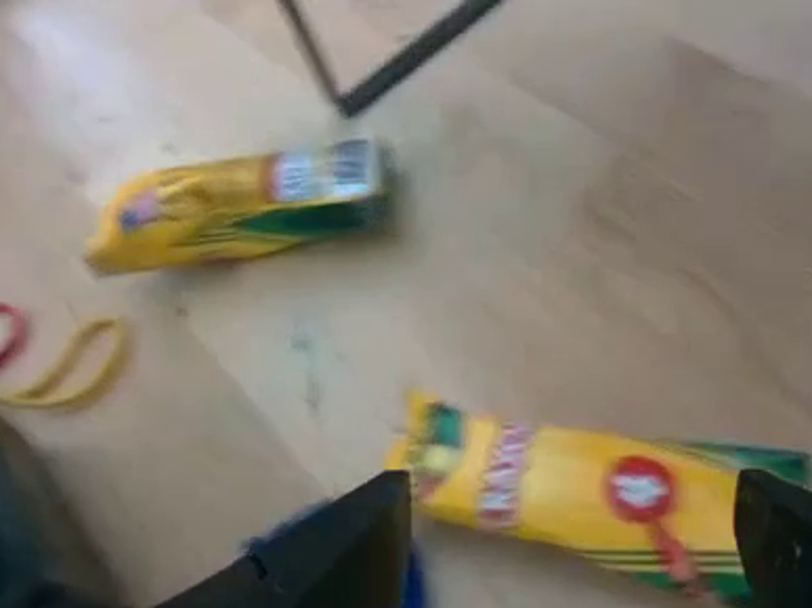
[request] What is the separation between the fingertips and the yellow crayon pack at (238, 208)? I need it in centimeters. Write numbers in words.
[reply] Sixteen centimetres.
